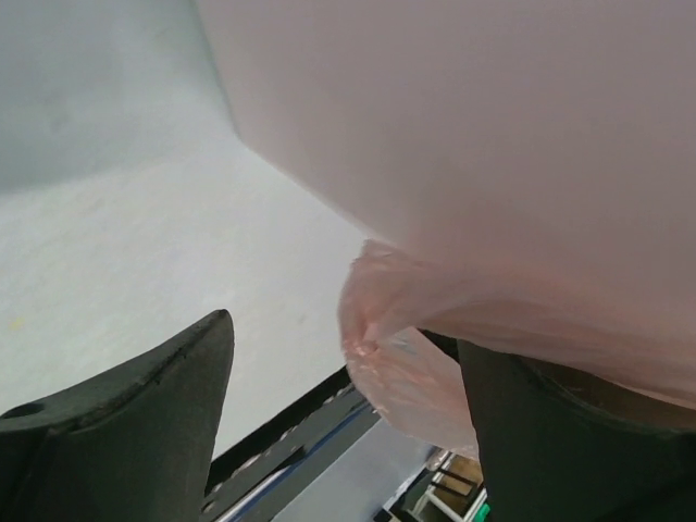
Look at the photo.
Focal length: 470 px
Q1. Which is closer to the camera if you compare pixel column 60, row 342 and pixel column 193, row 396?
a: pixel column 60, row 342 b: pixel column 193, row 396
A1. b

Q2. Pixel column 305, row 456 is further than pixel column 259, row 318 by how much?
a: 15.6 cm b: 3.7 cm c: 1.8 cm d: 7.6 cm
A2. a

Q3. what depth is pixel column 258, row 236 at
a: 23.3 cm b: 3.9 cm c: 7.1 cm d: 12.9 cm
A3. a

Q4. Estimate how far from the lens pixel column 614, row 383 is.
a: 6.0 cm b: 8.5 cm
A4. b

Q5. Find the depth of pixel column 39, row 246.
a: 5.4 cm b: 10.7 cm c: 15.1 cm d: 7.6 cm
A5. c

